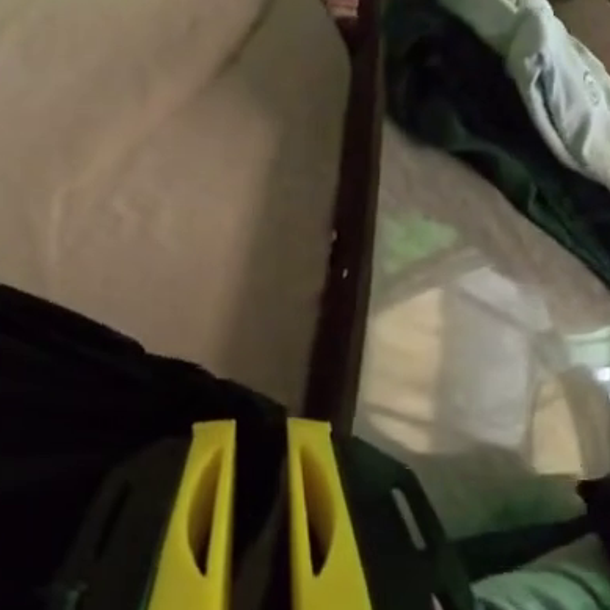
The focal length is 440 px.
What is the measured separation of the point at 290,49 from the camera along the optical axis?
1.216ft

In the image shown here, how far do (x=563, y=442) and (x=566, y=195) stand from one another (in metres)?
0.215

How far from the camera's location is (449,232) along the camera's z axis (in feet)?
0.983

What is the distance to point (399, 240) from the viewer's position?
26.8cm

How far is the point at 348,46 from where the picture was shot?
0.420 meters

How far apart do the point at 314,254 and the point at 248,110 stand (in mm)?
121

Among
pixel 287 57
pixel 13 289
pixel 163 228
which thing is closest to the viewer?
pixel 13 289

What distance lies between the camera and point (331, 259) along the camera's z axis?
12.14 inches

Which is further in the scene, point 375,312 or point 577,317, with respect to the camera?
point 577,317

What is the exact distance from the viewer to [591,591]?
0.113 metres

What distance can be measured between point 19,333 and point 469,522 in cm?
27.1

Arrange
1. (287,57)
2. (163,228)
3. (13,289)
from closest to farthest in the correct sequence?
1. (13,289)
2. (163,228)
3. (287,57)

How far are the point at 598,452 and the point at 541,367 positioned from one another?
0.122m

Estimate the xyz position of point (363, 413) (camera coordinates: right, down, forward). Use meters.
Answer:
(0.029, 0.053, 0.214)

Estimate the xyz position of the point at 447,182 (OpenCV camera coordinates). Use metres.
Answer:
(0.103, -0.092, 0.317)

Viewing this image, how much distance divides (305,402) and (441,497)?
0.100 metres

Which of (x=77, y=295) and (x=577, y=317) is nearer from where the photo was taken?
(x=77, y=295)

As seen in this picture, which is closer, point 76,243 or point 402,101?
point 76,243

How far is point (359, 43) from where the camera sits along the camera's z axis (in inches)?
16.19

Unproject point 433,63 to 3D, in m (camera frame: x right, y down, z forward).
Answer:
(0.086, -0.165, 0.277)

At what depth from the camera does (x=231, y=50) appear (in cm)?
33.4

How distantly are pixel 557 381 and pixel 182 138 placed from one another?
1.097ft

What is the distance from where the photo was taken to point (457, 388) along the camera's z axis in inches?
10.17
